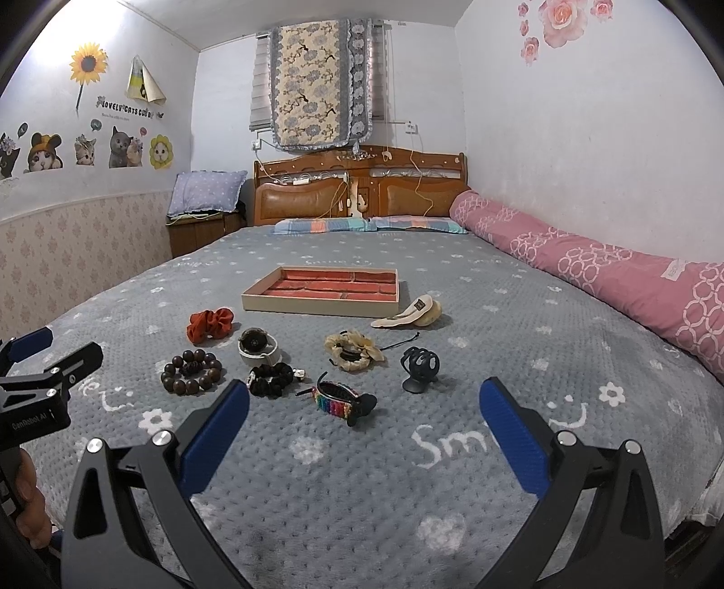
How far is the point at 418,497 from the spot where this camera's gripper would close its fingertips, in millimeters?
143

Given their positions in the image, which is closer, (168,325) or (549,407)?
(549,407)

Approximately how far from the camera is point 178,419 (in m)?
0.245

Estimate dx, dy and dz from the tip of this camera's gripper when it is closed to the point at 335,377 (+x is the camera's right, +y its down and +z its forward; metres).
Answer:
(-0.038, 0.070, 0.228)

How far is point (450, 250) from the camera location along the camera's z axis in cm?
116.6

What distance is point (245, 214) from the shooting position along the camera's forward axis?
214.8cm

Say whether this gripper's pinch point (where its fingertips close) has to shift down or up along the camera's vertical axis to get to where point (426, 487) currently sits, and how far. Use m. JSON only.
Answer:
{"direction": "down", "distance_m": 0.122}

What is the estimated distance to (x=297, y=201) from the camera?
80.71 inches

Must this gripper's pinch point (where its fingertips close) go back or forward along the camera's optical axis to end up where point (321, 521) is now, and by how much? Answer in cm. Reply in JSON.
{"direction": "forward", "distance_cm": 3.2}

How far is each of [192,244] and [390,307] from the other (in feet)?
6.710

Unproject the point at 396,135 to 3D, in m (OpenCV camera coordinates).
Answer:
(0.274, -1.337, 2.029)

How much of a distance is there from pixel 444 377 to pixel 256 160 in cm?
240.1

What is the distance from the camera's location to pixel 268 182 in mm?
2116

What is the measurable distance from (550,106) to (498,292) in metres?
1.065

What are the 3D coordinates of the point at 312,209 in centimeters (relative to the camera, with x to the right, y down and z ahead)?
(-38.6, -67.7, 205.3)

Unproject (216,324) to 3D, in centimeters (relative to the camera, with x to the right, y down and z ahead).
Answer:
(-25.6, 4.7, 43.8)

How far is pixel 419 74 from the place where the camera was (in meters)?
1.806

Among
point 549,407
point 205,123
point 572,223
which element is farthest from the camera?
point 205,123

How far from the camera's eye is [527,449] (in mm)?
68

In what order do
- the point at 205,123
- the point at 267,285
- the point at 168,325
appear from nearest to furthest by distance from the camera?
1. the point at 168,325
2. the point at 267,285
3. the point at 205,123

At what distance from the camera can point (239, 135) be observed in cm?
200.9

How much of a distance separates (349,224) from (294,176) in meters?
0.816

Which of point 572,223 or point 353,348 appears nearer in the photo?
point 353,348

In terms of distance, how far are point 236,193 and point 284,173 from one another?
0.436m

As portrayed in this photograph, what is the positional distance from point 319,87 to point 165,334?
7.475ft

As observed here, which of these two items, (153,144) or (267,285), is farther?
(153,144)

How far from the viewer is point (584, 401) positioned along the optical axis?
0.823 ft
